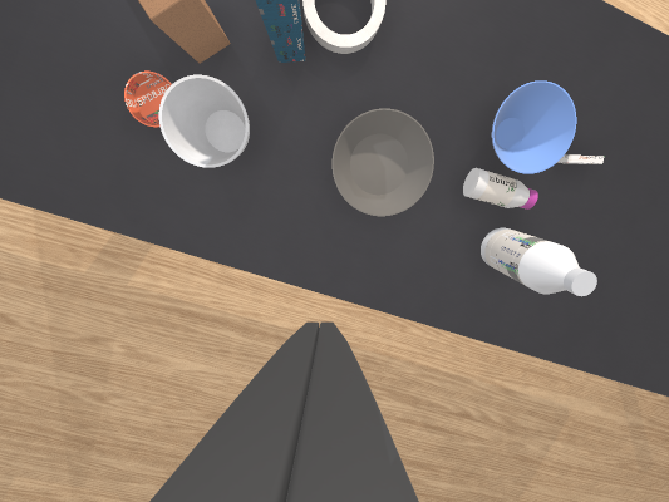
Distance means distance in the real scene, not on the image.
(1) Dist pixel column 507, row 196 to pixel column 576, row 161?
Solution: 12.0 cm.
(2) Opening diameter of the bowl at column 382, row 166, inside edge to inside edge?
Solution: 13.9 cm.
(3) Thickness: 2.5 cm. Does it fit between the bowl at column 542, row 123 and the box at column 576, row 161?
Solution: Yes.
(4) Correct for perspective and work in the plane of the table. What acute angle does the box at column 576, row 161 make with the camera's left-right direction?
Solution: 2 deg.
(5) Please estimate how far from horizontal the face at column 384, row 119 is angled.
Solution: 53 deg.
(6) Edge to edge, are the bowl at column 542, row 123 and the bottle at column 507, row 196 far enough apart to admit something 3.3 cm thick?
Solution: No.
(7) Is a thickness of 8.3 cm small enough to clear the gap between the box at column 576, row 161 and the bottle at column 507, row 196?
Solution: No.
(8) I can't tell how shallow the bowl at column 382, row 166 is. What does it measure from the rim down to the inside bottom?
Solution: 3.4 cm.
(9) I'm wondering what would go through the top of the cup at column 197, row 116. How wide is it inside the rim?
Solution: 9.1 cm.
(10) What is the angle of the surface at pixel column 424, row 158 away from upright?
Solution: 36 deg.
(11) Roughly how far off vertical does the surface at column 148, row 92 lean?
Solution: 90 deg.
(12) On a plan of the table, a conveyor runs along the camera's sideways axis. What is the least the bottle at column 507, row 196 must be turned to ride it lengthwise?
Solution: 15 deg.
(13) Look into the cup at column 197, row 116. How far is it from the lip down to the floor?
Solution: 8.7 cm.
